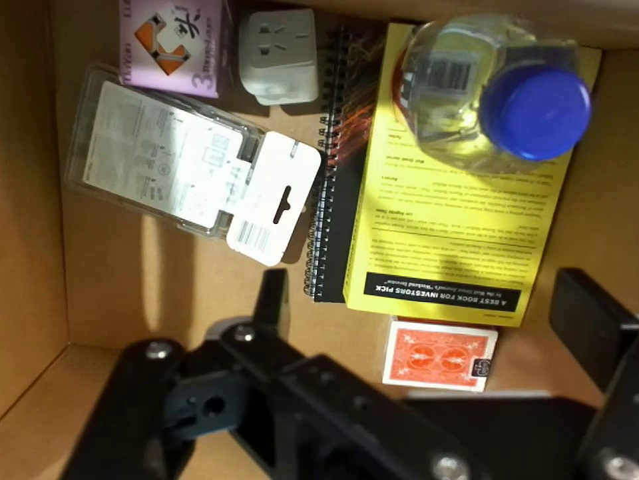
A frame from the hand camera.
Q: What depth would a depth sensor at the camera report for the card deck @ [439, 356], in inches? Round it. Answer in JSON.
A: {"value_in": 17}
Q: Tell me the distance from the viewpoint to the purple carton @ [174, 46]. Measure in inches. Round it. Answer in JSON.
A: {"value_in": 12}
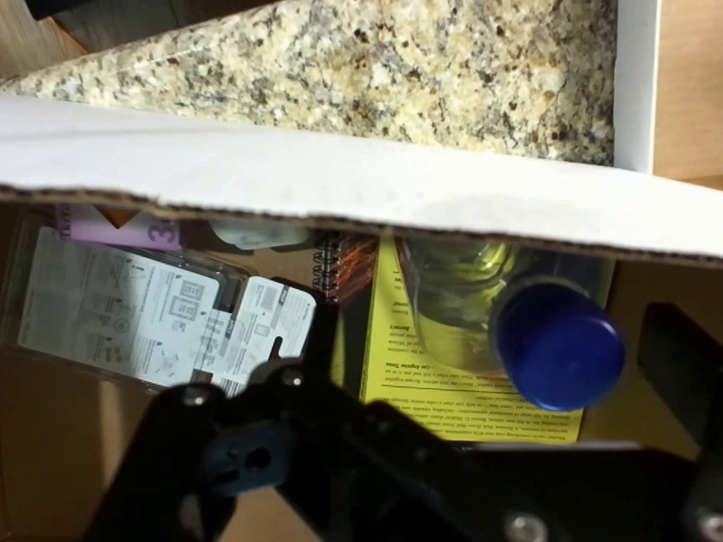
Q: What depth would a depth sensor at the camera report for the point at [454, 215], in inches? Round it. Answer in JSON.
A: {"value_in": 4}
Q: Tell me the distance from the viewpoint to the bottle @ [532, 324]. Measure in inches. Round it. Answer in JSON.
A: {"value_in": 5}
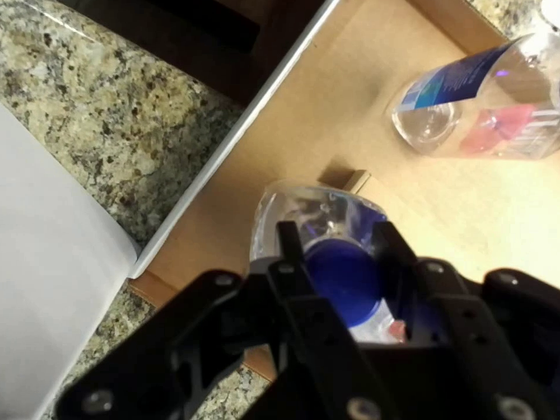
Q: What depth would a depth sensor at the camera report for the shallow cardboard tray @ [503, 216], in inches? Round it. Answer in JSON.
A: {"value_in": 16}
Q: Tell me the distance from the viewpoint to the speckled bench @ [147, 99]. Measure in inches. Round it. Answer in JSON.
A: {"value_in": 13}
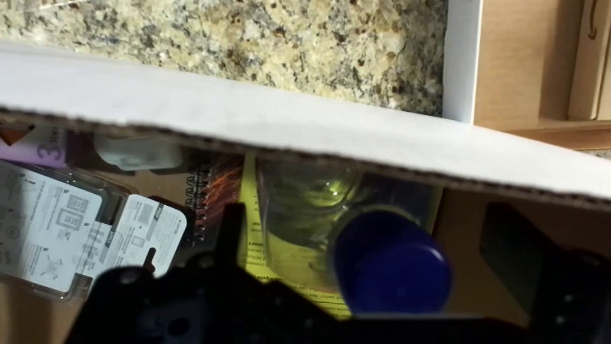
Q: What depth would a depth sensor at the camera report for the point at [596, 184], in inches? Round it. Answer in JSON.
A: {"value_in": 3}
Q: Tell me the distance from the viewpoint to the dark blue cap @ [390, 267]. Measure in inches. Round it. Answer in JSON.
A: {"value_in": 4}
